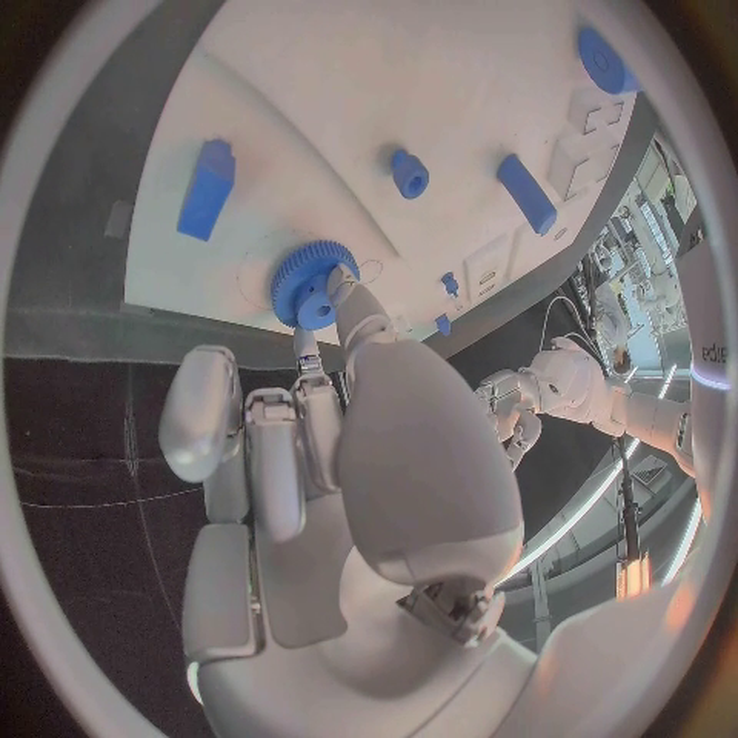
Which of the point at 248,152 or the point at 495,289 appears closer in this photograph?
the point at 248,152

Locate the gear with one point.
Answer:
[314, 283]

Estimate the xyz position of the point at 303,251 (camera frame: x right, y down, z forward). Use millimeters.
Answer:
(-33, -54, 109)

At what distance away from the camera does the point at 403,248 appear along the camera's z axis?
0.459 ft

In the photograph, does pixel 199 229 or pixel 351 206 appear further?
pixel 351 206

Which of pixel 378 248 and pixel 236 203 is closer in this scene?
pixel 236 203

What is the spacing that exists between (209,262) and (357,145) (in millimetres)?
88

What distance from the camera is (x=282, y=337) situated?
0.623ft

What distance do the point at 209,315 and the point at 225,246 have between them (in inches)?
2.16

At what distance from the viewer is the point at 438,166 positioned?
87mm

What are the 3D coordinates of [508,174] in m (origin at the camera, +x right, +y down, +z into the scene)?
(0.084, -0.089, 0.081)

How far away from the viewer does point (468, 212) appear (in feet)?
0.409

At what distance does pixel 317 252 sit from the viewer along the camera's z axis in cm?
11.0

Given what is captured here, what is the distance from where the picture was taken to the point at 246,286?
0.385ft

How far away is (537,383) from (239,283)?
392 millimetres

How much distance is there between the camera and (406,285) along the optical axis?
19.0 cm

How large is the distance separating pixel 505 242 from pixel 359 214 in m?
0.167

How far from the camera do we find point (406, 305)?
0.226 m
